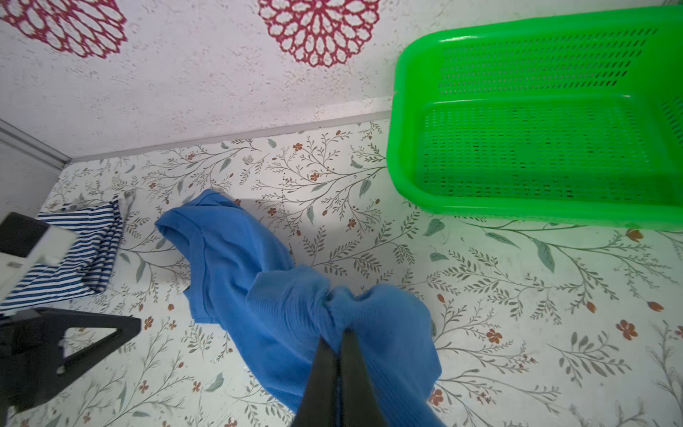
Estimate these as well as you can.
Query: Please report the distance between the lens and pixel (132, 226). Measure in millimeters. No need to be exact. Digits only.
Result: 454
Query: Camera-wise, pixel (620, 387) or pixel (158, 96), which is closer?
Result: pixel (620, 387)
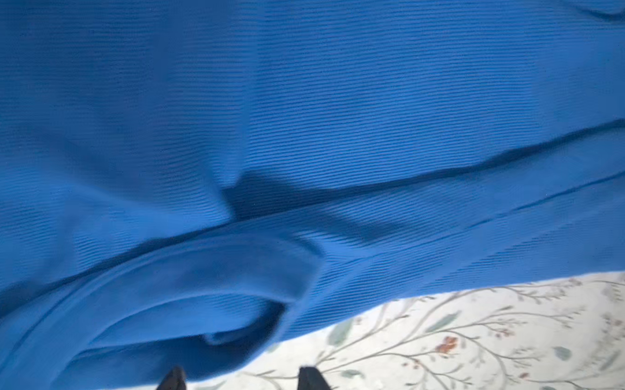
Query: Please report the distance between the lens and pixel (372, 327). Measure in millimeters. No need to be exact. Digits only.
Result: 219
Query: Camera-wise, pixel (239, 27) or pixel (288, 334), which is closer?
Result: pixel (239, 27)
